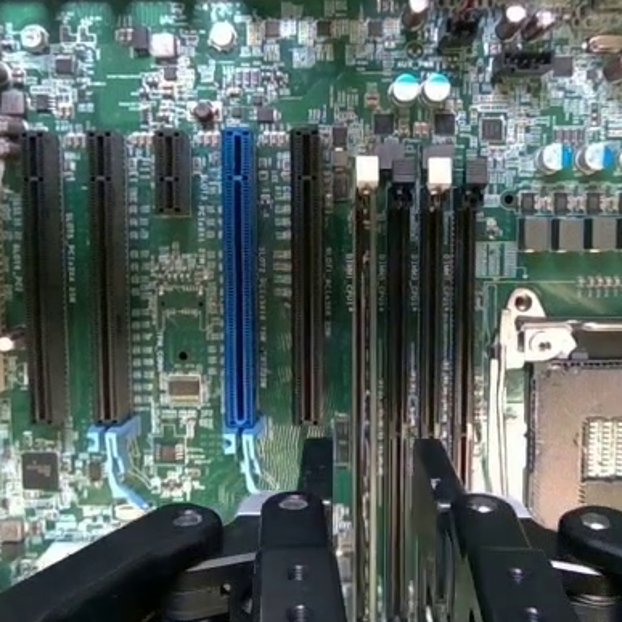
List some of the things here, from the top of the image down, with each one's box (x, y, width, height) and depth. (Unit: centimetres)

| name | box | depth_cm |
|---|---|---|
| silver cylindrical capacitor | [495, 3, 34, 37] | 18.3 |
| blue expansion slot | [222, 129, 37, 302] | 18.8 |
| black PCIe slot | [289, 129, 36, 295] | 19.5 |
| black RAM slot | [153, 130, 40, 87] | 18.8 |
| black PCIe slot | [87, 132, 45, 291] | 18.7 |
| black PCIe slot | [21, 132, 48, 292] | 19.6 |

